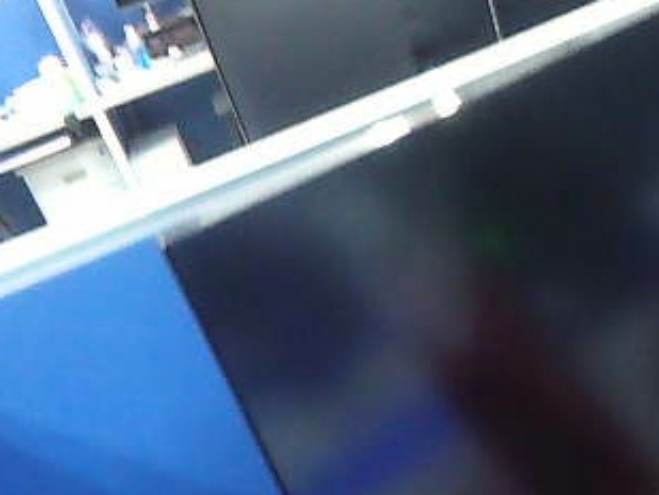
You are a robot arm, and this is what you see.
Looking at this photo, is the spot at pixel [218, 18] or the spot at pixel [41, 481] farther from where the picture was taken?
spot at pixel [218, 18]
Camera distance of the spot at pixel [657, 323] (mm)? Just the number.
642
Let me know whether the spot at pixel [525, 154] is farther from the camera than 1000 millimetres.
nope
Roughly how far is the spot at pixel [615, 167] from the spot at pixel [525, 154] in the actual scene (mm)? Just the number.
67
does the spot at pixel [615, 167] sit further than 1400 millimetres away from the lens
nope
